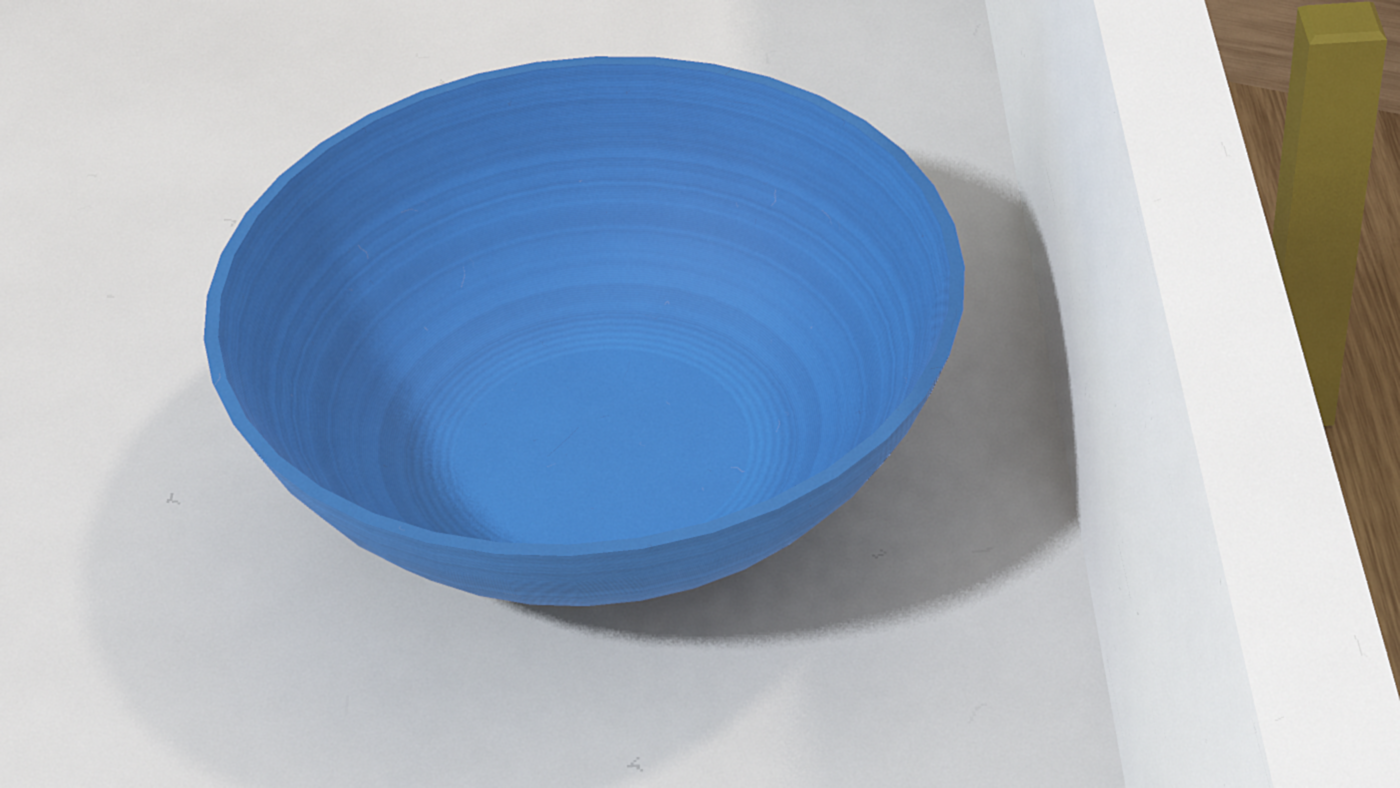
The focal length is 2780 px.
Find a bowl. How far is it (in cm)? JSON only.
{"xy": [586, 324], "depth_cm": 63.4}
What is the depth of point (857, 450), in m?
0.533
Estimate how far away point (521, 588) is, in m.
0.533
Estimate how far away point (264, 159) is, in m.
0.695
